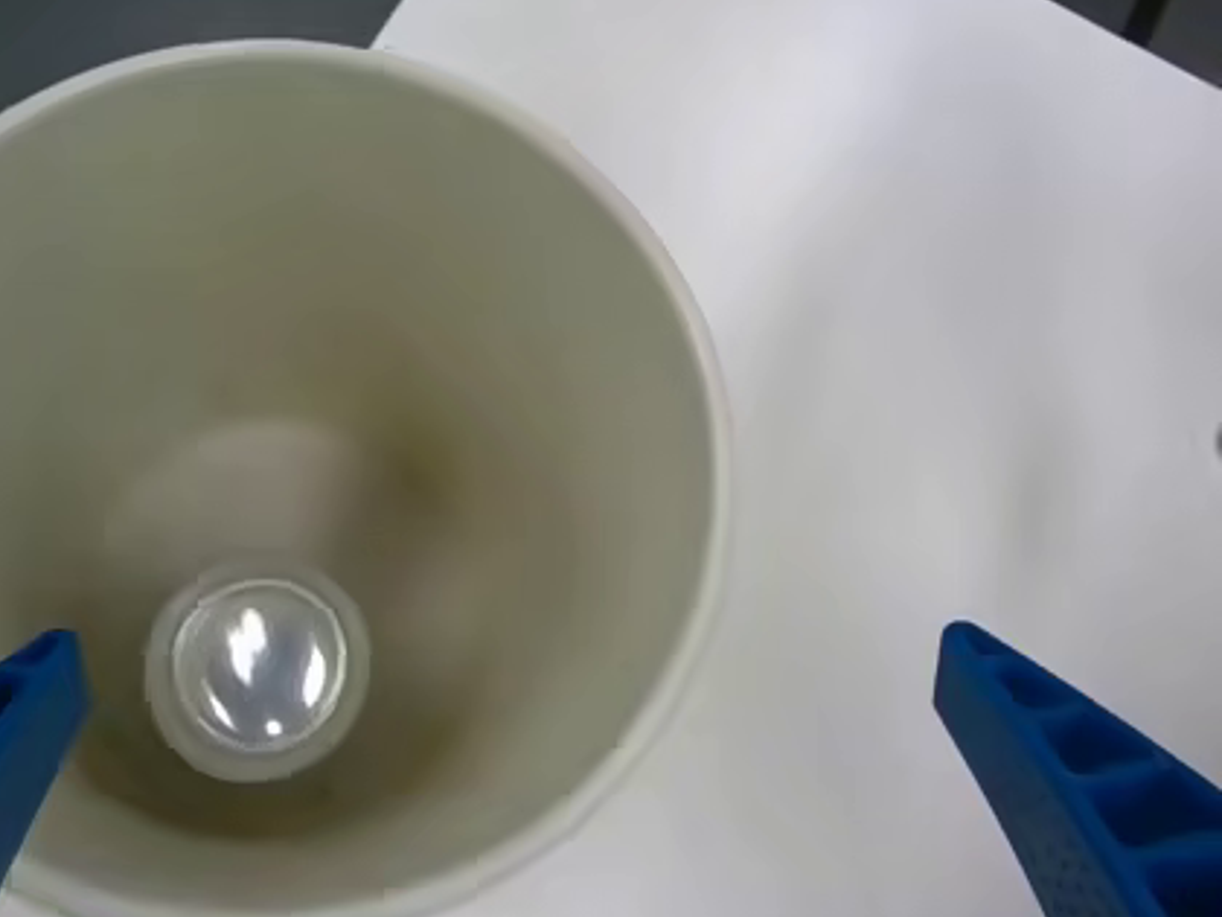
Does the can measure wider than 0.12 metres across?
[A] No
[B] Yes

A

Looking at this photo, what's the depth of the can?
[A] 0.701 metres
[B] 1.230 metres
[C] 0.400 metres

C

